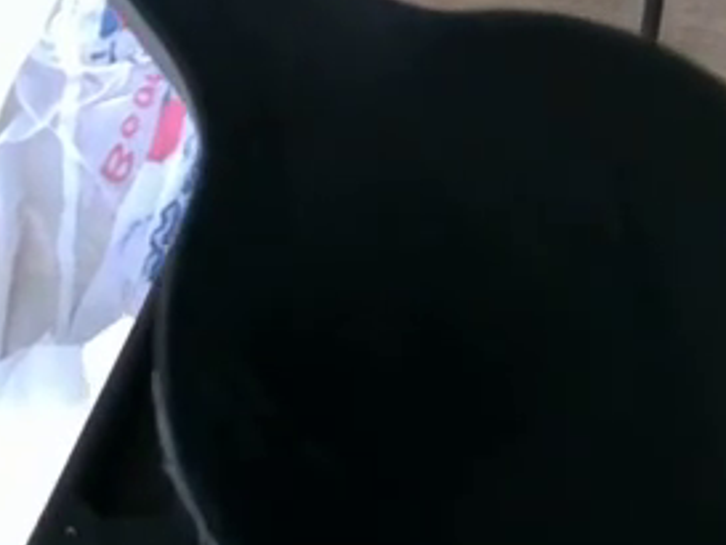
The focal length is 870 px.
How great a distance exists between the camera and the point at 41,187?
1.237 ft

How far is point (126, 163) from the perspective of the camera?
0.358 metres

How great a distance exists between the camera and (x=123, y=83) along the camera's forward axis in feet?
1.211

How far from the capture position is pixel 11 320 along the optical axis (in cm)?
37.1

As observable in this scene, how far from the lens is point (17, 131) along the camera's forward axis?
1.271 feet

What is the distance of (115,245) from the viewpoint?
0.348m

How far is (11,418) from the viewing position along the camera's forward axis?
0.865 feet
